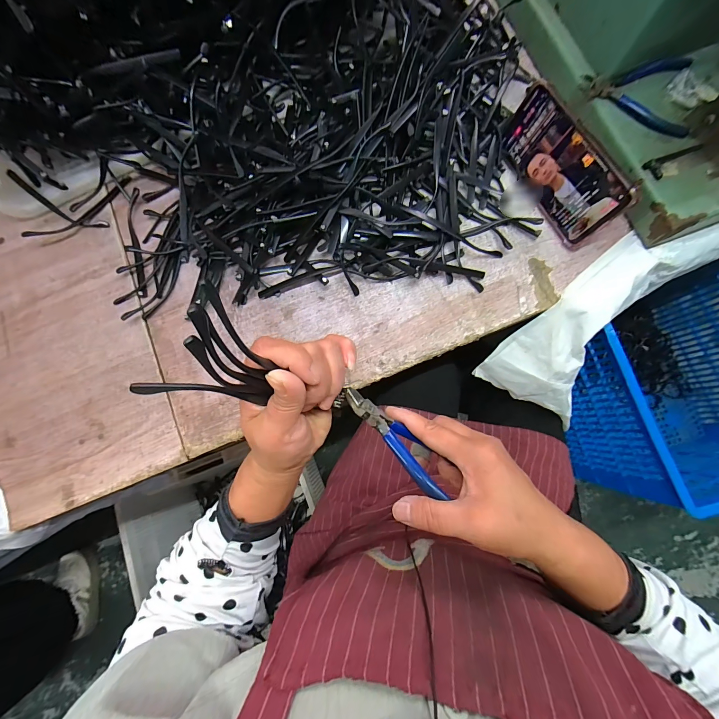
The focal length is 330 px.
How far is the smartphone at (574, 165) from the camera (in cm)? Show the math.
Edges: (526, 89), (624, 209)
True size parallel to the image plane ≈ 17.0 cm
Apparent size = √((624 - 526)² + (209 - 89)²) = 155 px
Depth = focal length · true size / apparent size = 330 · 17.0 / 155 = 36.2 cm
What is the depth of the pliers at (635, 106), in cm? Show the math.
Edges: (587, 78), (688, 135)
True size parallel to the image plane ≈ 13.0 cm
Apparent size = √((688 - 587)² + (135 - 78)²) = 116 px
Depth = focal length · true size / apparent size = 330 · 13.0 / 116 = 37.0 cm
